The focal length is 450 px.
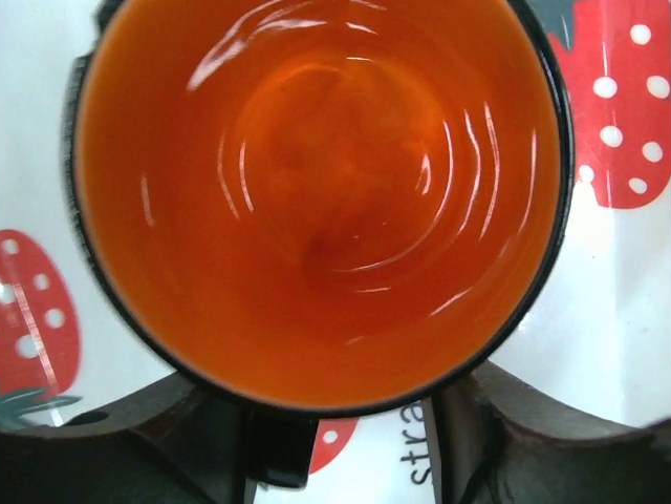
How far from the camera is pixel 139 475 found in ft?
0.214

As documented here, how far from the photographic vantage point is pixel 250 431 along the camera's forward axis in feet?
0.393

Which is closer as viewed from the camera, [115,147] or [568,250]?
[115,147]

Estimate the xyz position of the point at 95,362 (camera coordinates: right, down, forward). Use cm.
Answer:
(-9.4, 4.4, 18.5)

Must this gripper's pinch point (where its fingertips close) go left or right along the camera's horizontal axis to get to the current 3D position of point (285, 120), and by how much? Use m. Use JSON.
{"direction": "left", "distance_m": 0.019}

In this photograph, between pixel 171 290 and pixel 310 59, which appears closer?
pixel 171 290

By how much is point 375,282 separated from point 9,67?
0.144 metres

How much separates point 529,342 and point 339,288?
8.8 centimetres

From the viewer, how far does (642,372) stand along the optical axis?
162 millimetres

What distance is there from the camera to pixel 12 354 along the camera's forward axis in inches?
7.14

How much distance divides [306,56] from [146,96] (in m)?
0.049

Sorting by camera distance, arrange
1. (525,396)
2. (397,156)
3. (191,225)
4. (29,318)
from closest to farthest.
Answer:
1. (525,396)
2. (191,225)
3. (397,156)
4. (29,318)

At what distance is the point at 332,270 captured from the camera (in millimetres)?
132

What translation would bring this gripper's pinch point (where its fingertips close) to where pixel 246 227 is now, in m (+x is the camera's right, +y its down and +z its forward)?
(-0.029, -0.033, -0.020)

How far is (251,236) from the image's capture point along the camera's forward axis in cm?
12.8

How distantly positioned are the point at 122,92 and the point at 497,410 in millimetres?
93

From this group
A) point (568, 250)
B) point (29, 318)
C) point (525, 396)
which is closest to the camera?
point (525, 396)

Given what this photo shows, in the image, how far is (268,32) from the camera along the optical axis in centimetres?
11.8

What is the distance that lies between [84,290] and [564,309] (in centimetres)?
18.3

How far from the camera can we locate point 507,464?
0.060m

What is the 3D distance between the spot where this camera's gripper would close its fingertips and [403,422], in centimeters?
5.8

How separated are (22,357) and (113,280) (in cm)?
12.7

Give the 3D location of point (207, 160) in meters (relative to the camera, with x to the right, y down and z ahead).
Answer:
(-0.033, -0.024, 0.121)

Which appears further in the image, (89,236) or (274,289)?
(274,289)

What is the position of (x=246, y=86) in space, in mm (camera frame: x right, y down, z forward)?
(-24, -45, 125)

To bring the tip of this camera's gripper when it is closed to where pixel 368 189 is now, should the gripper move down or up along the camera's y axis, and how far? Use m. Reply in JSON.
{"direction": "up", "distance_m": 0.045}

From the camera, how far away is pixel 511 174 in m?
0.100
